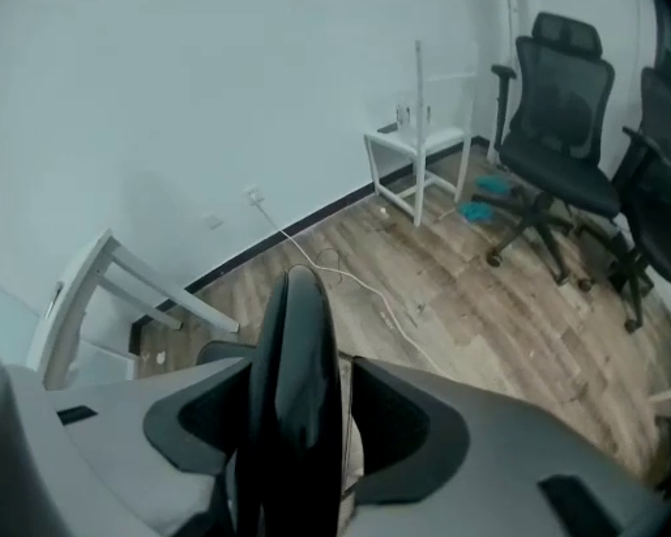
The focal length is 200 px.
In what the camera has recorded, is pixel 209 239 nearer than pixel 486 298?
No

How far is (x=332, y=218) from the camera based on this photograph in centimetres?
135.5

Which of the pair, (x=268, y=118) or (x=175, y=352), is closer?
(x=268, y=118)

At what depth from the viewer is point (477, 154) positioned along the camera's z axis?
4.608 feet

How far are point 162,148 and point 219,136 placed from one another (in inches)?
10.35

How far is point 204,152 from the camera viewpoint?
0.66m

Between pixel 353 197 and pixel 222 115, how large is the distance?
32.63 inches

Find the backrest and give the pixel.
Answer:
(565, 80)

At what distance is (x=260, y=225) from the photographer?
1031 millimetres

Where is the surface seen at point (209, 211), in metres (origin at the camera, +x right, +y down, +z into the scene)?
(-0.633, -0.291, 0.845)

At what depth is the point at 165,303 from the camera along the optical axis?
42.28 inches

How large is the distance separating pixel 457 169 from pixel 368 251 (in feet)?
3.48

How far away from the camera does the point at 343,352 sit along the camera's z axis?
2.657 feet

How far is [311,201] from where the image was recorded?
3.501 feet

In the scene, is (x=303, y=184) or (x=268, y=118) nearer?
(x=268, y=118)

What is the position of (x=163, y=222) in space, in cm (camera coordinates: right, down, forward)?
(-87.0, -22.9, 76.3)

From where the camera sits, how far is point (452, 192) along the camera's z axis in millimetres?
1207

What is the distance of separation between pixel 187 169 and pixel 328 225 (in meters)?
0.91
